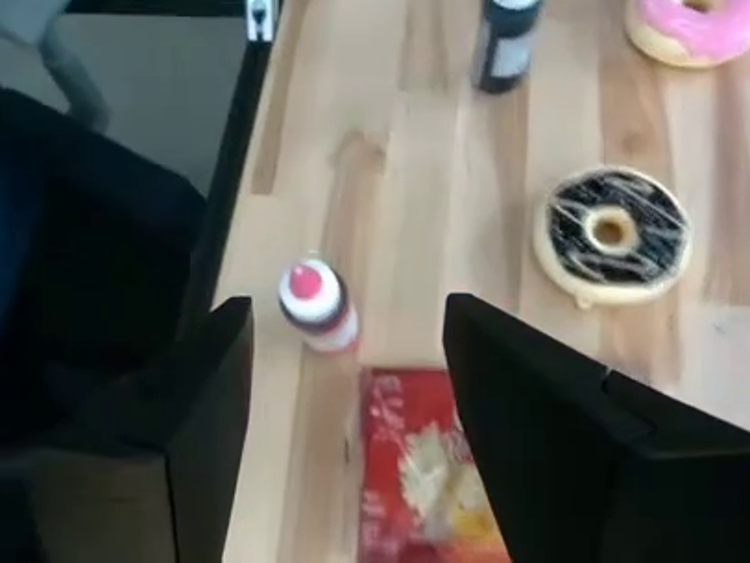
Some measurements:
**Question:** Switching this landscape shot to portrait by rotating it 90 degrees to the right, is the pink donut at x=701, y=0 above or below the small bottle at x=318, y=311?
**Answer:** below

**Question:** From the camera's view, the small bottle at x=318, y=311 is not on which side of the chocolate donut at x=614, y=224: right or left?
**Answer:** right

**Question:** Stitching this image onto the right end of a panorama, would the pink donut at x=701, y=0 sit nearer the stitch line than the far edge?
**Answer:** no

